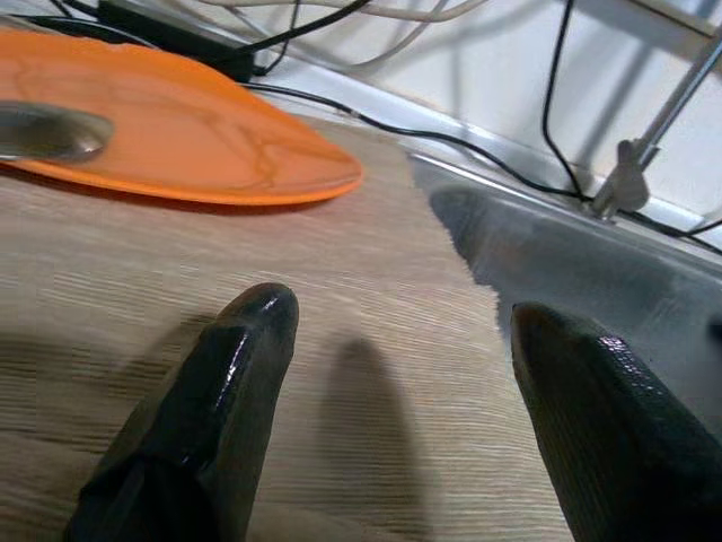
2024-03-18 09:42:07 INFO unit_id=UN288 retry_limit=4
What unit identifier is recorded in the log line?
The recorded unit identifier is UN288.

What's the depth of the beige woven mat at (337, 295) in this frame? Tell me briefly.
Roughly 6.1 in.

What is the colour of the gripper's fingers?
Black

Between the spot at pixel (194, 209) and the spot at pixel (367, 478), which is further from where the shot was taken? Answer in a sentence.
The farther one is the spot at pixel (194, 209).

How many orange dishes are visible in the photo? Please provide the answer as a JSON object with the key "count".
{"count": 1}

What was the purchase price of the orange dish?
The photo cannot show its price.

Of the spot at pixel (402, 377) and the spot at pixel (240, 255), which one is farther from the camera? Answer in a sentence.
It's the spot at pixel (240, 255).

